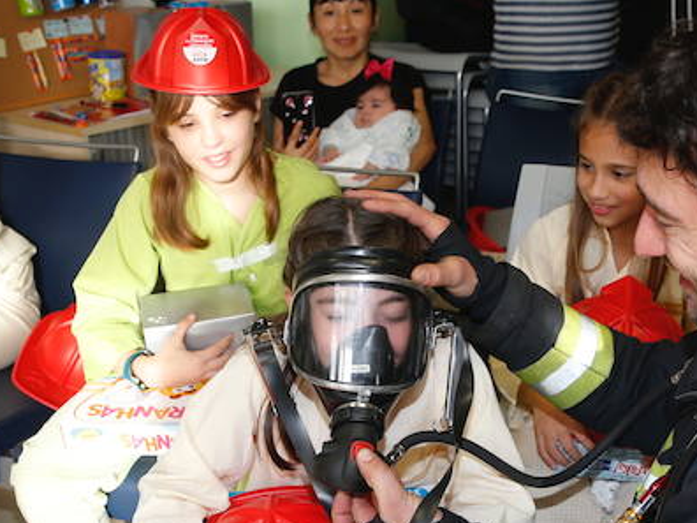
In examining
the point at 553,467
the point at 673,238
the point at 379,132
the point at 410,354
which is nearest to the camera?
the point at 673,238

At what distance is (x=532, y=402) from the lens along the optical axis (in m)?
2.16

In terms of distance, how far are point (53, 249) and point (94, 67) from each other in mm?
1606

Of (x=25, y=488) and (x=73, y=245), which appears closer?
(x=25, y=488)

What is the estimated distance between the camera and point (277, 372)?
1518 millimetres

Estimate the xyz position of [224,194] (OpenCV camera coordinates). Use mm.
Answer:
(-286, -151, 2308)

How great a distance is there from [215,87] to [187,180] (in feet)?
0.83

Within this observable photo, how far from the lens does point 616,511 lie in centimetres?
189

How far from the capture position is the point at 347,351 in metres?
1.41

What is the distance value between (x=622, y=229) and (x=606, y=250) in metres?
0.07

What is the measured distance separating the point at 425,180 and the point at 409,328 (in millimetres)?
2411

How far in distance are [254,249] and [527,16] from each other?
5.74 feet

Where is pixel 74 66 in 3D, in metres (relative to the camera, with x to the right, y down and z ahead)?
(-1.16, -0.82, 4.31)

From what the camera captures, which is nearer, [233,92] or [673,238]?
[673,238]

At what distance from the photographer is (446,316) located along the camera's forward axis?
1.58 metres

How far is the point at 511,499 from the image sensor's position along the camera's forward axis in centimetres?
161

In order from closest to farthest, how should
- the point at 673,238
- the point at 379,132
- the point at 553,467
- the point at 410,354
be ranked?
the point at 673,238
the point at 410,354
the point at 553,467
the point at 379,132

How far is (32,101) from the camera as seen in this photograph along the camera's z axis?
415cm

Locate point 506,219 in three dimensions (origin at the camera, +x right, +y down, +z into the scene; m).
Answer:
(0.50, -0.13, 3.16)

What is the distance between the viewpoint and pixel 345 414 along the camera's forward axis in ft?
4.63

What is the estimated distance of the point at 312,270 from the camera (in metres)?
1.43

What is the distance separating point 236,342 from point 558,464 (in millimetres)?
713

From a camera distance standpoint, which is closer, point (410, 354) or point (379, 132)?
point (410, 354)
